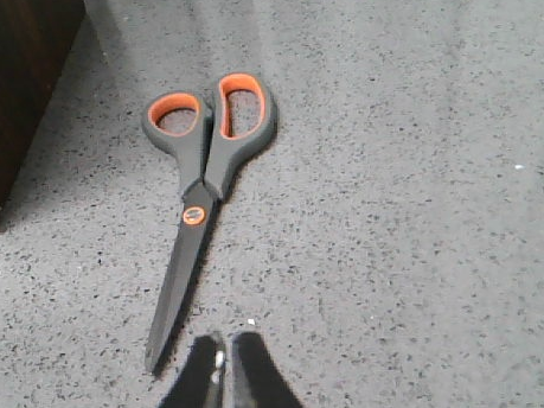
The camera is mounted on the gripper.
Robot, how far are your fingertips from the scissors at (x=208, y=152)? In mm, please. Return JSON.

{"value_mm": 210}

